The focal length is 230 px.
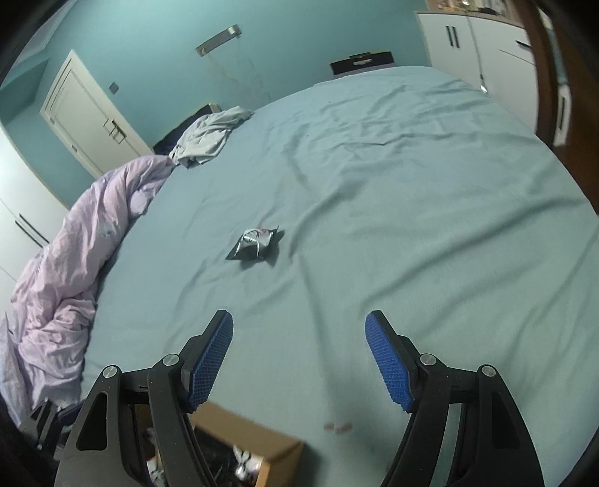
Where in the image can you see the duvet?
(67, 262)

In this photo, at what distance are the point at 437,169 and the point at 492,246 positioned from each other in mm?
144

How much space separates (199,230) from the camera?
41.5cm

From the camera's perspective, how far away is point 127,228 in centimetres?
62.8

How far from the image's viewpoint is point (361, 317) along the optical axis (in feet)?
0.726

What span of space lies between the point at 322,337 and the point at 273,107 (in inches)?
30.16

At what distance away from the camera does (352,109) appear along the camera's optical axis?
18.20 inches

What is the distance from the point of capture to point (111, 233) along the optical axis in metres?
0.542

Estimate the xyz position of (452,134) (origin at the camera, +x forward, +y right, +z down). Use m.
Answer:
(0.301, 0.271, -0.213)

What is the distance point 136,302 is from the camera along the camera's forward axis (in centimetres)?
39.0

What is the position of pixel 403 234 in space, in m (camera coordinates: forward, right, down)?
(0.249, 0.121, -0.024)

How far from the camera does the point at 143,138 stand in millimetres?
1524

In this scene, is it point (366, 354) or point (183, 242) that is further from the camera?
point (183, 242)

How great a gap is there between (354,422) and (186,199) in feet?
1.886

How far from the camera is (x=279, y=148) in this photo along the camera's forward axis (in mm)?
474

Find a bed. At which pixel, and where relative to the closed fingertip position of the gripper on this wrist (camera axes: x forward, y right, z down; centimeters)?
(412, 187), offset (14.9, 15.3, -12.9)

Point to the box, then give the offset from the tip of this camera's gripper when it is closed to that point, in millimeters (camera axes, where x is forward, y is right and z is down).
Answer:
(262, 450), offset (-6, -28, 107)

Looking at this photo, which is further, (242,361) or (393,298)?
(242,361)

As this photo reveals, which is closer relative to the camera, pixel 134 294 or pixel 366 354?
pixel 366 354

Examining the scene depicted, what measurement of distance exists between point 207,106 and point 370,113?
56.25 inches
